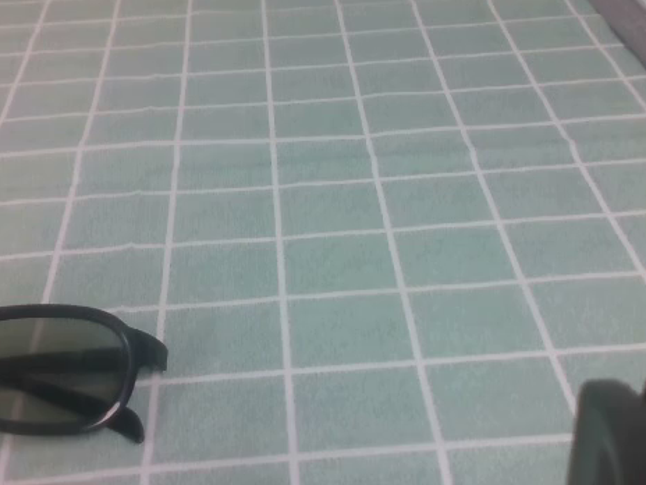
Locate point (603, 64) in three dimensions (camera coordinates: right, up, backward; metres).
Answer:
(0.163, 0.103, -0.502)

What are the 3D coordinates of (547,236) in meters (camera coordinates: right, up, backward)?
(0.100, 0.003, -0.379)

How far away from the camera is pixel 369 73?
20.04 inches

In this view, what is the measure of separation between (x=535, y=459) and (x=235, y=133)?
25.0 centimetres

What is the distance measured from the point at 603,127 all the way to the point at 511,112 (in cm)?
4.8

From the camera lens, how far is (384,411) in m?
0.301

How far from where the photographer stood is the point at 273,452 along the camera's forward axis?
0.287 meters

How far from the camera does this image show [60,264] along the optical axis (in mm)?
374

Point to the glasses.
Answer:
(29, 364)

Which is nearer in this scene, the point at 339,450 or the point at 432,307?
the point at 339,450

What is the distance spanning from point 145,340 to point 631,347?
0.186m

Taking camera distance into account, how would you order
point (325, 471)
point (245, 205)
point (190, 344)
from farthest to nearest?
point (245, 205)
point (190, 344)
point (325, 471)

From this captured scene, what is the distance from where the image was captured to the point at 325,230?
388 millimetres

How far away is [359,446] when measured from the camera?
289 mm

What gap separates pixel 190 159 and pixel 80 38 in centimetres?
17.1

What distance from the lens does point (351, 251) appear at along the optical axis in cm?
37.5

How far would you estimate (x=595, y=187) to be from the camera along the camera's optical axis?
0.409 metres

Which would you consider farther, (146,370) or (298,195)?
(298,195)
